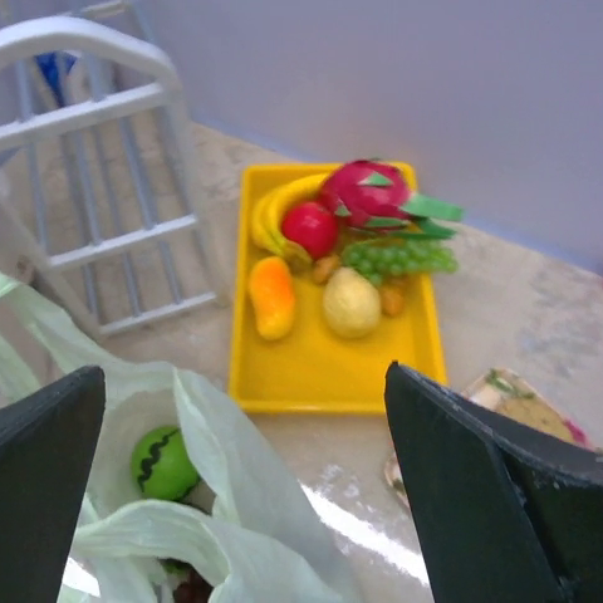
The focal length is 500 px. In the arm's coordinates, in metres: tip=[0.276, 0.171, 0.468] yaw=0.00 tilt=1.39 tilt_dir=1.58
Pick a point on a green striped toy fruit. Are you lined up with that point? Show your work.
Green striped toy fruit: at (163, 464)
Where the gripper would land if it went straight down: (279, 527)
Offset right in the image ≈ -0.111 m
Offset up in the image ≈ 0.049 m
Image right, in the arm's axes = (cos(yaw), sin(yaw)) = (cos(0.00), sin(0.00)) = (1.000, 0.000)
Image up, in the arm's axes = (-sin(yaw), cos(yaw)) = (0.000, 1.000)
Move = offset right * image right + offset up * image up = -0.111 * (1.000, 0.000) + 0.049 * (0.000, 1.000) = (-0.111, 0.049) m
New position = tip + move = (0.276, 0.171) + (-0.111, 0.049) = (0.165, 0.220) m
Length of the move = sqrt((-0.111)^2 + 0.049^2) = 0.121 m
Lined up (within 0.02 m)? 0.121 >= 0.02, so no
